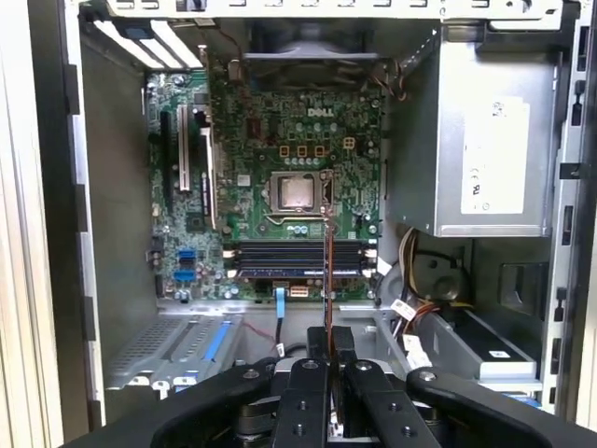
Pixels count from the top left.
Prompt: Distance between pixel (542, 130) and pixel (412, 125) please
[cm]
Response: 9.3 cm

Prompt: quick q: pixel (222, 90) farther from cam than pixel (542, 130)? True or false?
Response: true

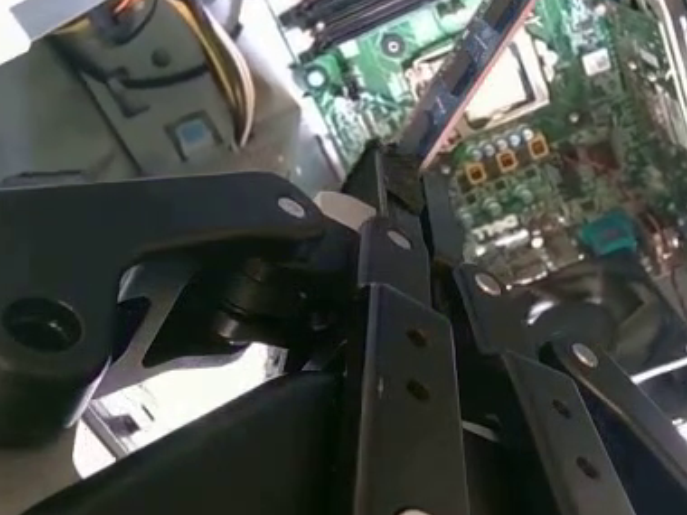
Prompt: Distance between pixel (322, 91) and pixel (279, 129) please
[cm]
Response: 3.1 cm

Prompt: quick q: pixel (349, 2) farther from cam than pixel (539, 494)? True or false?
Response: true

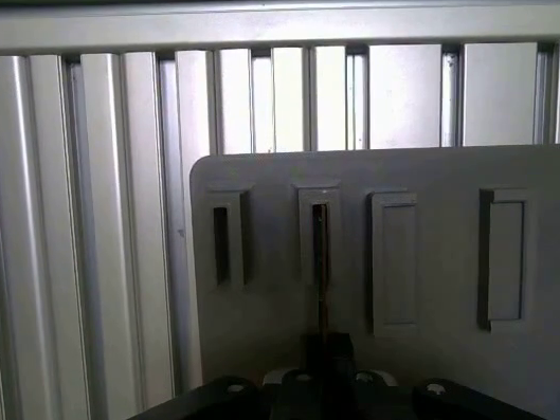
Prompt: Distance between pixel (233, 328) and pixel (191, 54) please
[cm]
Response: 11.6 cm

